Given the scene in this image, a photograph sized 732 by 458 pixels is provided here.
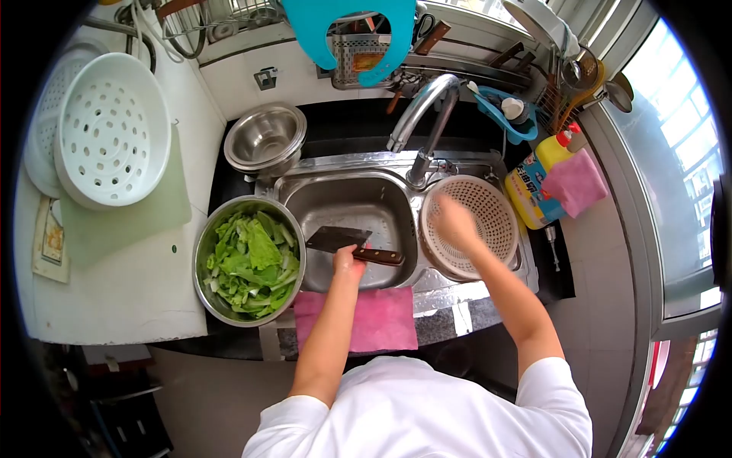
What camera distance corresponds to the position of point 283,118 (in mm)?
523

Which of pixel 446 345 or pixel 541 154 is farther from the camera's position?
pixel 446 345

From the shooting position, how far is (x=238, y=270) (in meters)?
0.435

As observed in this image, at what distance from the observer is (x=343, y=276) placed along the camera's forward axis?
44.5 centimetres

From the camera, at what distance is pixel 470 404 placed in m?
0.202

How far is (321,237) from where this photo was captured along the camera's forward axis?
63.2 cm

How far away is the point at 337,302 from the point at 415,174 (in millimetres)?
381

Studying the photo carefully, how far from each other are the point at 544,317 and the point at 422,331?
0.310m

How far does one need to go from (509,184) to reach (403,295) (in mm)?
469

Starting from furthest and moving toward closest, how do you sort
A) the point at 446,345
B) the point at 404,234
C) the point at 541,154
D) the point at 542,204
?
the point at 446,345 > the point at 404,234 > the point at 542,204 > the point at 541,154

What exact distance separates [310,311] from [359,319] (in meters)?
0.114

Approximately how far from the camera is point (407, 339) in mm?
507

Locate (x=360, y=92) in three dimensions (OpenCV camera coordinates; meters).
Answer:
(-0.036, -0.418, 0.610)

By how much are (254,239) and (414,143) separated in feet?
1.726

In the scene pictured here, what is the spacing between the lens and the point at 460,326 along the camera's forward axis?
0.532 m

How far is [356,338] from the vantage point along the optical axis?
1.654ft

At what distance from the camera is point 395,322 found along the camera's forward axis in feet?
1.698

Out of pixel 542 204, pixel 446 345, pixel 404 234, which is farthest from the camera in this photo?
pixel 446 345

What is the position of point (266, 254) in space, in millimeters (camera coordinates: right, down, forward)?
(-231, 46, 473)

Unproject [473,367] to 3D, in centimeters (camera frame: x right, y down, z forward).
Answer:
(52.7, 70.4, 100.4)

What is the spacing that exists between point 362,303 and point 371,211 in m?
0.321

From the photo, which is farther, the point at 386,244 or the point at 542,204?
the point at 386,244
